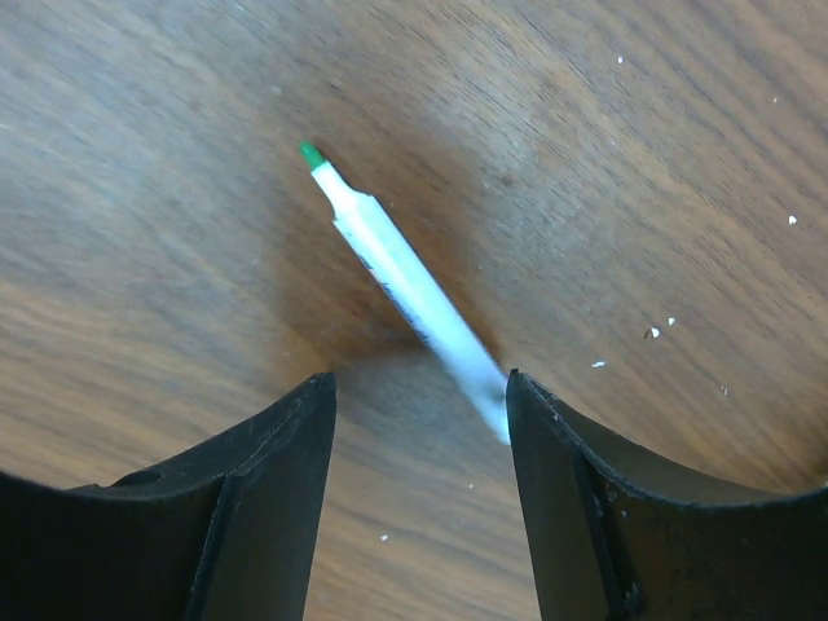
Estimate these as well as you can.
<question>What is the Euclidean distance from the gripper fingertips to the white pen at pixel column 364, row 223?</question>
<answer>4.8 centimetres</answer>
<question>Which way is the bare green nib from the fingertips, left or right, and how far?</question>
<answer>left 2.6 centimetres</answer>
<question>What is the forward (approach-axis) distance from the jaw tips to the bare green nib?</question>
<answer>3.2 centimetres</answer>
